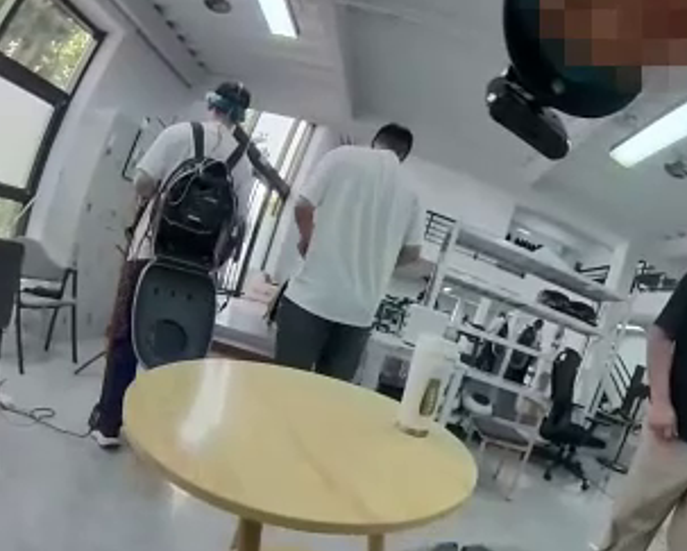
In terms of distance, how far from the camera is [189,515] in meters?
1.15

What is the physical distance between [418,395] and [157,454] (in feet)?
1.34

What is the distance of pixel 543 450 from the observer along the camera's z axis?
262.6cm

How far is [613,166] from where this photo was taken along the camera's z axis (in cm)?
250.1

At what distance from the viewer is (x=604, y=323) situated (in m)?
2.99

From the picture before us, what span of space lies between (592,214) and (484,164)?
4.470ft

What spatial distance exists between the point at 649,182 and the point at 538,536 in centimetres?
312.0

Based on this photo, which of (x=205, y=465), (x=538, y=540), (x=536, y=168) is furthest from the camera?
(x=536, y=168)

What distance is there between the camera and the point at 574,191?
321.4cm

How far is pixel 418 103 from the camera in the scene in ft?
10.33

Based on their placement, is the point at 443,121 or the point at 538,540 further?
the point at 443,121

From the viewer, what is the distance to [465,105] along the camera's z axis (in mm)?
2862

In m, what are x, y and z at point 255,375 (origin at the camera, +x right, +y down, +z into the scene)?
(-0.184, 0.191, 0.692)

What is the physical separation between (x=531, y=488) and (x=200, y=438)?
7.986 ft

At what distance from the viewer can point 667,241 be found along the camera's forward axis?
9.579 feet

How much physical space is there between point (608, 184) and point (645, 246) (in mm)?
1119

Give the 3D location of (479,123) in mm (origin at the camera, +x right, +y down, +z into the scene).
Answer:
(1139, -1452, 3014)

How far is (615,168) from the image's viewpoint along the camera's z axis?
2.51 m

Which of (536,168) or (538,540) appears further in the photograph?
(536,168)

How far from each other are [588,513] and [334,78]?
4.18 m

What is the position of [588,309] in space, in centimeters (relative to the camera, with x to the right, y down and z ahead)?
(232.8, 20.7, 275.9)

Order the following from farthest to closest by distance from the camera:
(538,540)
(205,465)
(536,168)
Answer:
(536,168), (538,540), (205,465)
